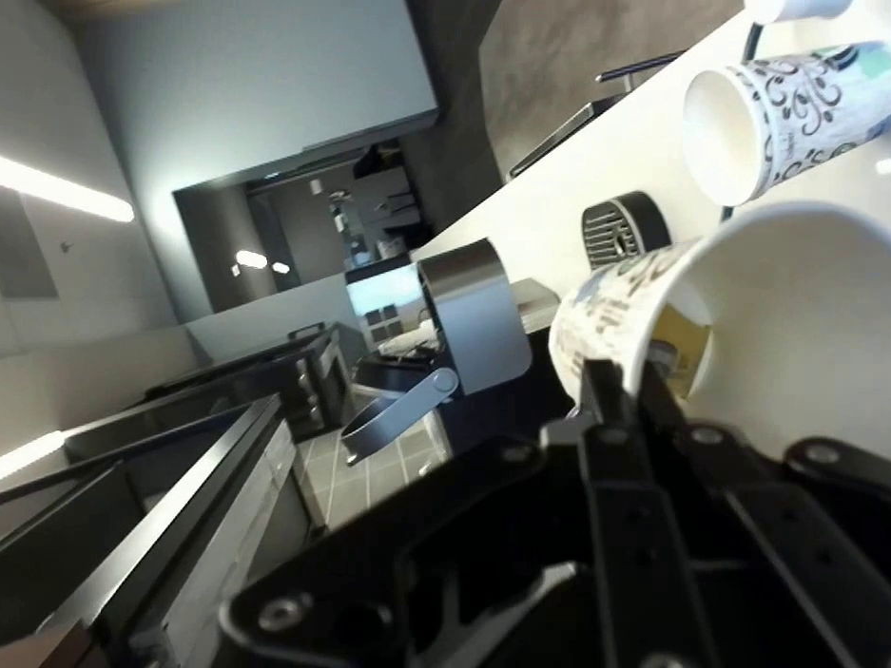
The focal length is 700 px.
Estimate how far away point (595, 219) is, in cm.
92.4
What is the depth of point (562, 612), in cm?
8.8
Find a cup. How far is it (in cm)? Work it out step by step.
Location: (783, 110)
Endpoints: (789, 56), (812, 167)
Apparent span = √((812 − 789)² + (167 − 56)²) = 113 px
Physical span ≈ 6.8 cm
Depth = focal length × physical span ÷ apparent span = 700 × 6.8 ÷ 113 = 42.1 cm
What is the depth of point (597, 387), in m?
0.15
